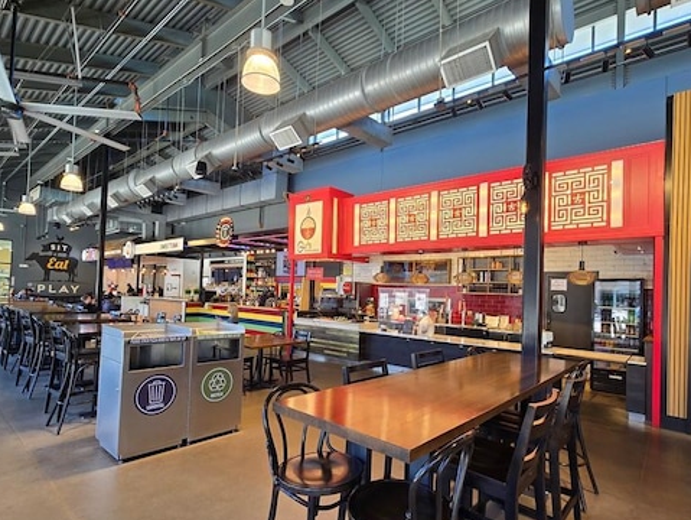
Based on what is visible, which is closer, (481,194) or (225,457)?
(225,457)

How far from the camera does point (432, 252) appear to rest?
755 cm

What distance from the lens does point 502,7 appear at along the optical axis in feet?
12.5

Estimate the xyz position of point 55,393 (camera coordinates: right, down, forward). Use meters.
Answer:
(-3.86, 1.81, 5.26)

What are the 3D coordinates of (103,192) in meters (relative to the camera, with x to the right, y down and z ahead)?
(-5.67, -1.53, 9.54)

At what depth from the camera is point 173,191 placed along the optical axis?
11605 mm

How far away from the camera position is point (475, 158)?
24.5 feet

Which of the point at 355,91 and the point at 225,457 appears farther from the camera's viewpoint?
the point at 355,91

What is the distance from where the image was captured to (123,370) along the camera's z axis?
3.26 metres

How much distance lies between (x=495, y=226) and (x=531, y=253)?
259 cm

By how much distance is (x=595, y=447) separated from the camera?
3.78 metres

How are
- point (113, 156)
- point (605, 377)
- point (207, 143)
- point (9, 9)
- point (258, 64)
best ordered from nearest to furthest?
point (258, 64) < point (9, 9) < point (605, 377) < point (207, 143) < point (113, 156)

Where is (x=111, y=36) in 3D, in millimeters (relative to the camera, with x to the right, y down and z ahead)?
(-3205, -3045, 5746)

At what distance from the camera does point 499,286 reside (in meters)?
8.68

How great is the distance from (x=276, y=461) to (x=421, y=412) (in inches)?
27.5

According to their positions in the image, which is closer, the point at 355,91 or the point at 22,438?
the point at 22,438

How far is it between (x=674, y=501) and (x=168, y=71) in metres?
7.53

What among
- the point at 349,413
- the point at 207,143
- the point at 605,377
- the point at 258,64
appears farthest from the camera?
the point at 207,143

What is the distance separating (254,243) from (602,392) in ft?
34.0

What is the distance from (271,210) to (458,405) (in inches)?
388

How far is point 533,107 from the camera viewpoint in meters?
3.49

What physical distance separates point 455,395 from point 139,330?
3011 mm

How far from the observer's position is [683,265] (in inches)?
174
